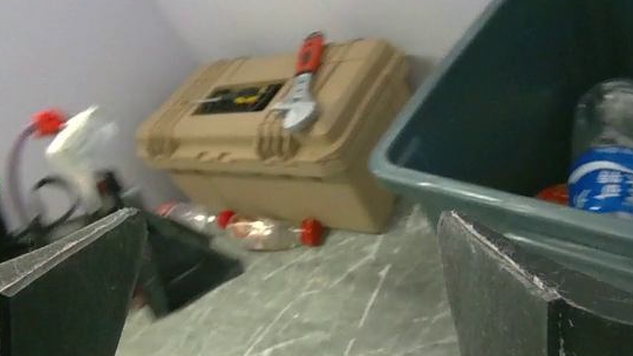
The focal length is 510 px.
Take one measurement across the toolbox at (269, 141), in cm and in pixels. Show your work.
True size ≈ 26.3 cm
Opposite edges: (260, 214), (281, 55)
Apparent size = sqrt((281 - 260)^2 + (214 - 55)^2) = 160 px
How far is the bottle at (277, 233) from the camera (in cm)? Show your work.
True size ≈ 15.9 cm
Opposite edges: (224, 228), (321, 238)
Apparent size = sqrt((321 - 224)^2 + (238 - 228)^2) = 98 px
Depth = focal length * true size / apparent size = 510 * 15.9 / 98 = 82.7 cm
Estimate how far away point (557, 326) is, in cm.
7.8
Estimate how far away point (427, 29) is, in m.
0.74
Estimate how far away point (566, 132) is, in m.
0.45
